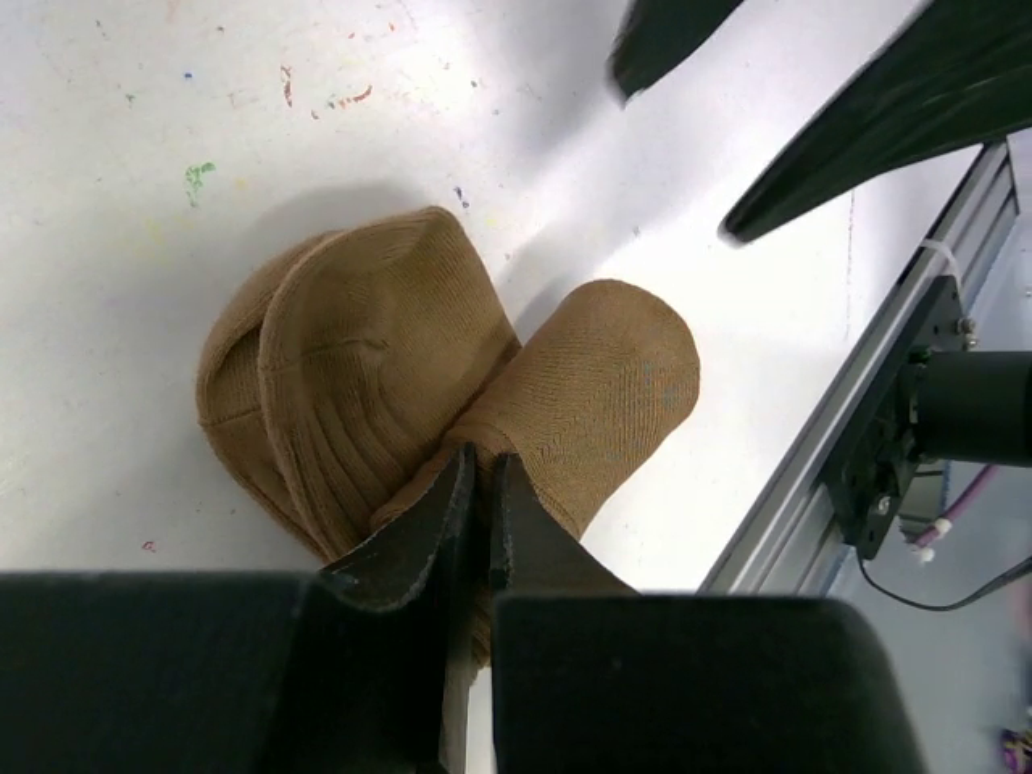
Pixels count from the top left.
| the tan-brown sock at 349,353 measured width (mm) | 77 |
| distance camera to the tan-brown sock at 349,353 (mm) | 145 |
